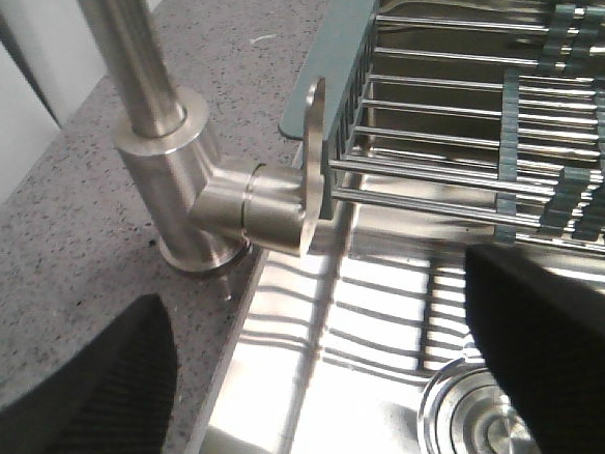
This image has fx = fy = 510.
Q: I need the depth offset of the spot at pixel [107, 320] relative to the spot at pixel [580, 418], please. [cm]
A: 17.4 cm.
Q: Estimate the camera's range to the spot at pixel [460, 432]. [cm]
A: 39.9 cm.
Q: What's the camera's distance to the spot at pixel [352, 9] (cm)?
A: 38.1 cm.
